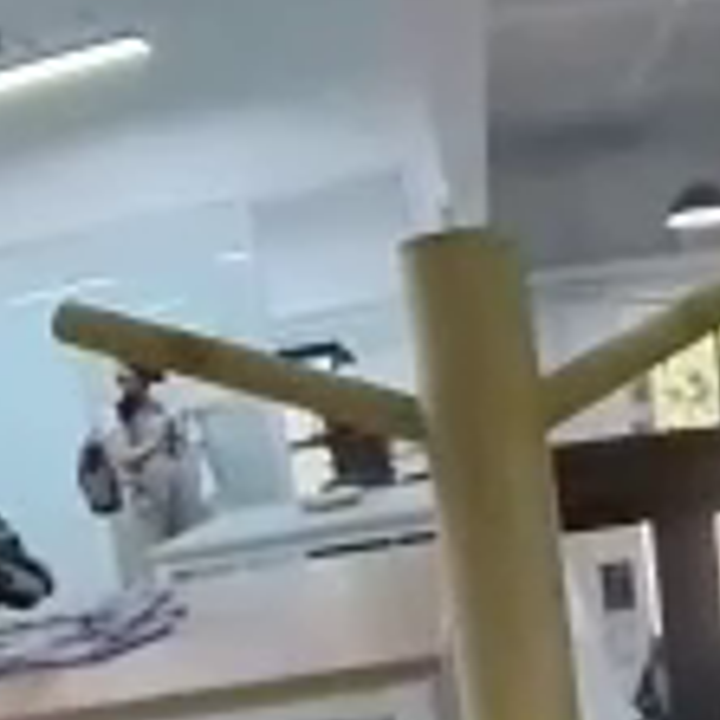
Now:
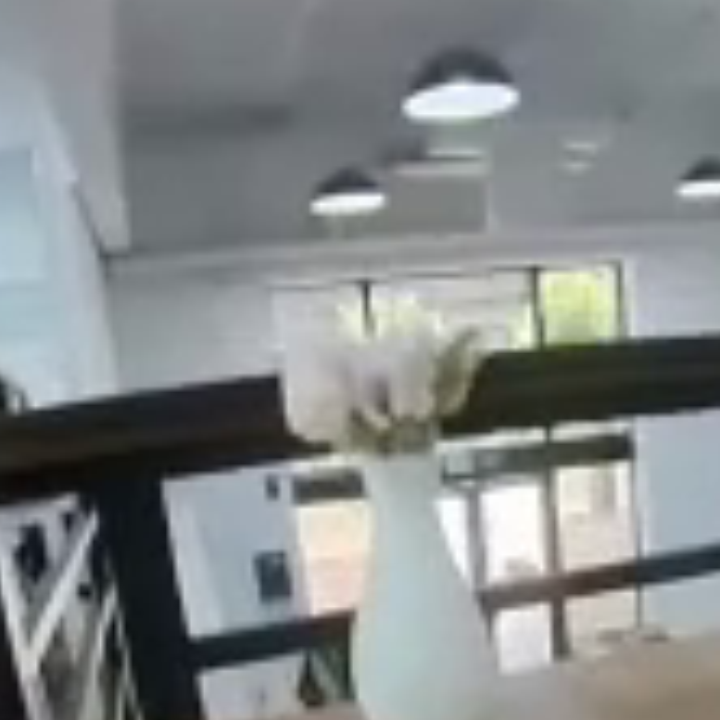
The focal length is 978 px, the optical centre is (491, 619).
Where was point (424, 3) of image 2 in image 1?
out of view
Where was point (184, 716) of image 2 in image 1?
out of view
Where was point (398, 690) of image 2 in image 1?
out of view
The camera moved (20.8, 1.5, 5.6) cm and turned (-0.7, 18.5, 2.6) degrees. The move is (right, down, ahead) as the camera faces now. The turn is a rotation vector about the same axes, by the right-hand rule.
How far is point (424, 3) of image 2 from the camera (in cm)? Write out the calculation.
Match in image 1: out of view, so can't triangulate
Estimated depth ≈ 562.5 cm
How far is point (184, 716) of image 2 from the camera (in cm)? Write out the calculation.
Match in image 1: out of view, so can't triangulate
Estimated depth ≈ 90.6 cm
